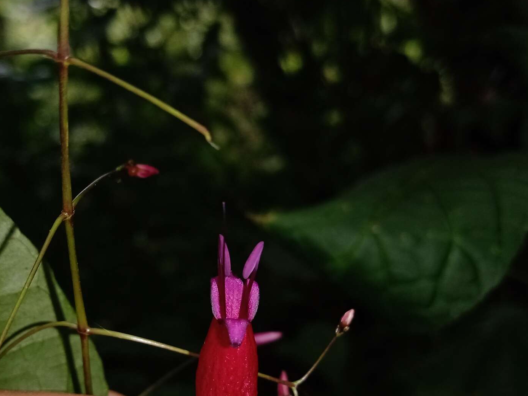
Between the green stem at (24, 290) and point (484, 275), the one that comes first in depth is the green stem at (24, 290).
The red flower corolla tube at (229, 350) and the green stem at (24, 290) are 25 mm apart.
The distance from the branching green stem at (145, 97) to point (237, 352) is 32 mm.
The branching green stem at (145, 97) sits 84 mm from the camera.
